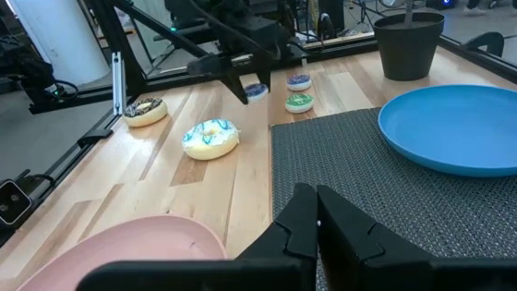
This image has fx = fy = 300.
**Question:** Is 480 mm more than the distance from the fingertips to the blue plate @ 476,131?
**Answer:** yes

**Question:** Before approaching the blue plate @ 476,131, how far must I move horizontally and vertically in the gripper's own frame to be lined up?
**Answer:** 232 mm to the right and 61 mm down

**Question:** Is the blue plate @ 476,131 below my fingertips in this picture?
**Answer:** no

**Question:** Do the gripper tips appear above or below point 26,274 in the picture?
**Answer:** above

